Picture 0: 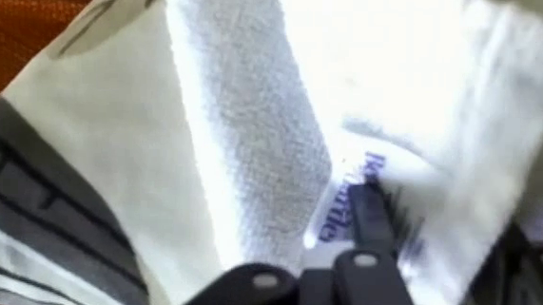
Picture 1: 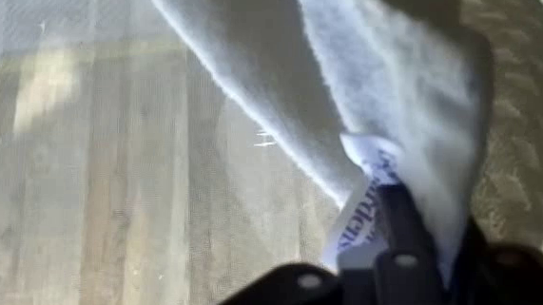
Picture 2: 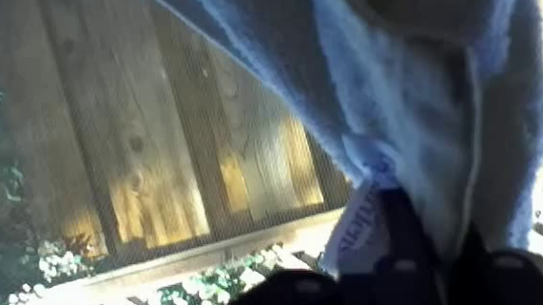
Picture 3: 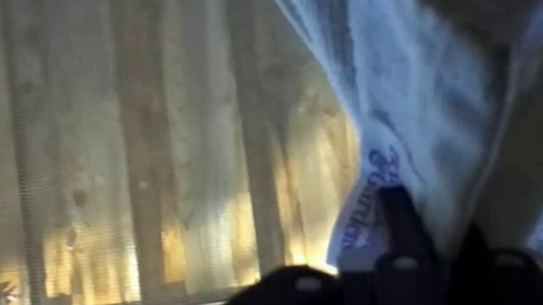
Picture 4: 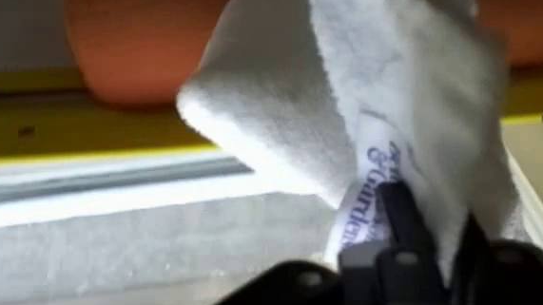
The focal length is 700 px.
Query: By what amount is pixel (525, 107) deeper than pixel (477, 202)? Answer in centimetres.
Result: 31.0 centimeters
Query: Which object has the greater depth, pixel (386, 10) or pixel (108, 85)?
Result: Pixel (108, 85)
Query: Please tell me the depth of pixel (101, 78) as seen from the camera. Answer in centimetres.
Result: 39.1 centimeters
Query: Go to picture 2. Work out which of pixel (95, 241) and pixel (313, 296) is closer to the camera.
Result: Pixel (313, 296)
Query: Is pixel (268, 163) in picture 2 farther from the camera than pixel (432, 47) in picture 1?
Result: Yes
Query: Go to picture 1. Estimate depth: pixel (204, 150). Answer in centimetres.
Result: 185.3 centimeters
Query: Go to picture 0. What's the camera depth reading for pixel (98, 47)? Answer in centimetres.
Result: 18.7 centimeters
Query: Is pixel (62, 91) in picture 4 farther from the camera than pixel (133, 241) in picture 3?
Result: No
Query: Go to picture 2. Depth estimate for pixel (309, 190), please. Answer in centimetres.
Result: 157.4 centimeters
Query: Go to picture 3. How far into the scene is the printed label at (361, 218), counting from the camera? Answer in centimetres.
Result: 15.9 centimeters
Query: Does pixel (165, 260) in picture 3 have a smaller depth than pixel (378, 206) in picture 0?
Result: No
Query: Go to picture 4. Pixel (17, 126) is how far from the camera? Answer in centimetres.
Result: 38.6 centimeters
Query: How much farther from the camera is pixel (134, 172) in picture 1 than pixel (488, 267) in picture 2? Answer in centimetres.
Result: 174.1 centimeters
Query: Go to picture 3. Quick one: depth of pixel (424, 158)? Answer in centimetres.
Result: 14.8 centimeters
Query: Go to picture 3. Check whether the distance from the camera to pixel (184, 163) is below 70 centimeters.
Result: No
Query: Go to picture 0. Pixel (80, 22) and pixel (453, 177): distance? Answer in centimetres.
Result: 11.3 centimeters
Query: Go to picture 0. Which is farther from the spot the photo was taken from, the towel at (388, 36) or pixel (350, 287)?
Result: The towel at (388, 36)
